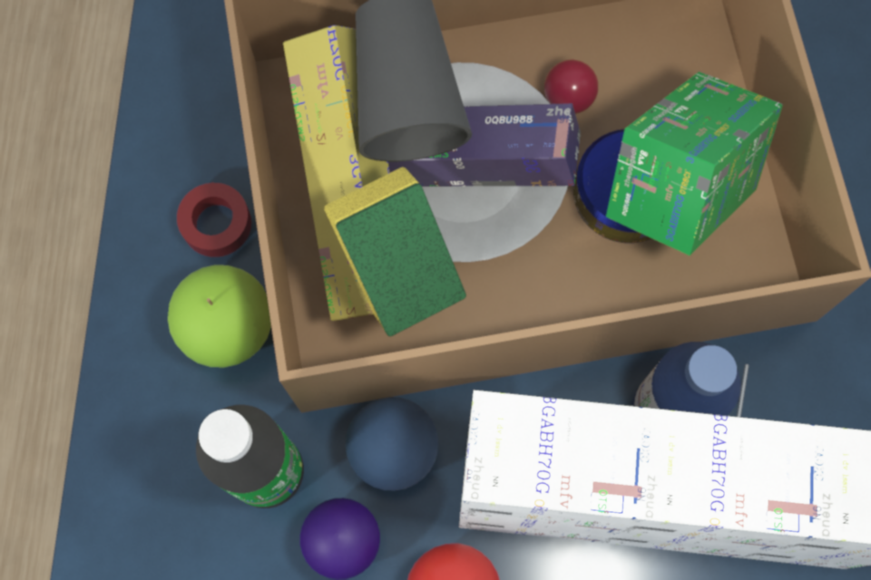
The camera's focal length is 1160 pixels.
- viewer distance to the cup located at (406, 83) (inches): 30.5
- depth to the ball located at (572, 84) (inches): 35.4
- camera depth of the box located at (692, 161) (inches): 29.7
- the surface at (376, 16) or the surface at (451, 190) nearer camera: surface at (376, 16)
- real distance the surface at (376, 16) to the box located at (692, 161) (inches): 9.3
